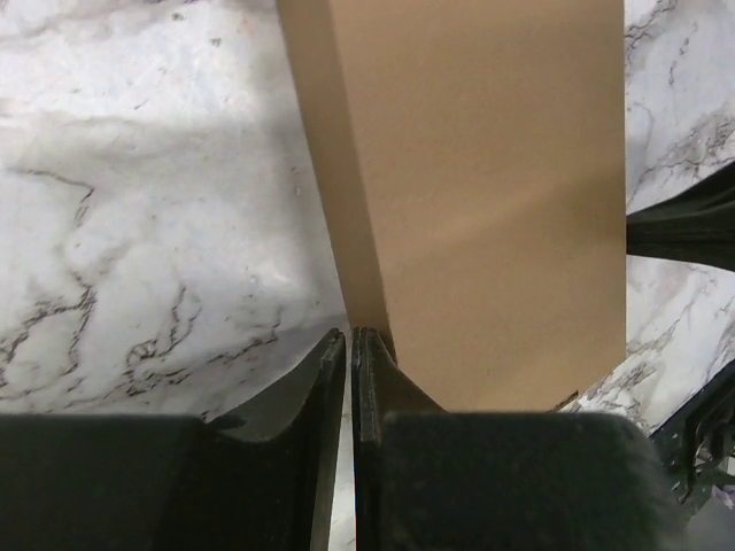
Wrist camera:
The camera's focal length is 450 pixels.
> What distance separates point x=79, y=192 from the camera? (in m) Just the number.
0.115
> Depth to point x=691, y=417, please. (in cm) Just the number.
36.8
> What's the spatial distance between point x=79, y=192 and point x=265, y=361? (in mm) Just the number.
74
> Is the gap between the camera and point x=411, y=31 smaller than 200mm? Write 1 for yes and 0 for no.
1
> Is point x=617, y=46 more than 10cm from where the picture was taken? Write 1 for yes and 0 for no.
1
